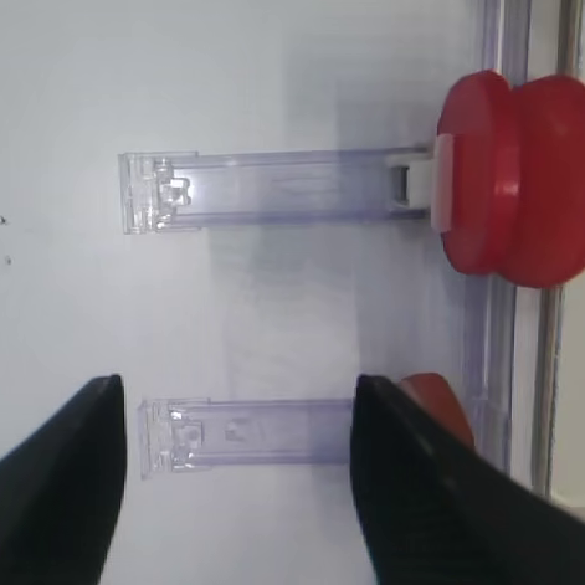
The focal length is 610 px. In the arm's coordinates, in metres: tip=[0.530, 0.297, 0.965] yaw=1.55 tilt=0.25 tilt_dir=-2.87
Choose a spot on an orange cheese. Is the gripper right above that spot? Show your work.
Orange cheese: at (439, 404)
Going straight down, the gripper lands at: (258, 263)
Gap right in the picture ≈ 0.072 m
Gap up in the picture ≈ -0.047 m
Picture right, in the arm's axes = (cos(yaw), sin(yaw)) = (cos(1.55), sin(1.55)) = (0.021, 1.000)
Picture up, in the arm's axes = (-sin(yaw), cos(yaw)) = (-1.000, 0.021)
Move = gap right · picture right + gap up · picture up = 0.072 · (0.021, 1.000) + (-0.047) · (-1.000, 0.021) = (0.049, 0.071) m
New position = tip + move = (0.530, 0.297) + (0.049, 0.071) = (0.579, 0.368) m
Distance to move = √(0.049² + 0.071²) = 0.086 m
Lined up (within 0.02 m)? 0.086 ≥ 0.02, so no
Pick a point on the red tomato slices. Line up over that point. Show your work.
Red tomato slices: at (524, 176)
Going straight down, the gripper lands at: (258, 263)
Gap right in the picture ≈ 0.096 m
Gap up in the picture ≈ 0.043 m
Picture right, in the arm's axes = (cos(yaw), sin(yaw)) = (cos(1.55), sin(1.55)) = (0.021, 1.000)
Picture up, in the arm's axes = (-sin(yaw), cos(yaw)) = (-1.000, 0.021)
Move = gap right · picture right + gap up · picture up = 0.096 · (0.021, 1.000) + 0.043 · (-1.000, 0.021) = (-0.041, 0.097) m
New position = tip + move = (0.530, 0.297) + (-0.041, 0.097) = (0.489, 0.394) m
Distance to move = √((-0.041)² + 0.097²) = 0.105 m
Lined up already (within 0.02 m)? 0.105 ≥ 0.02, so no
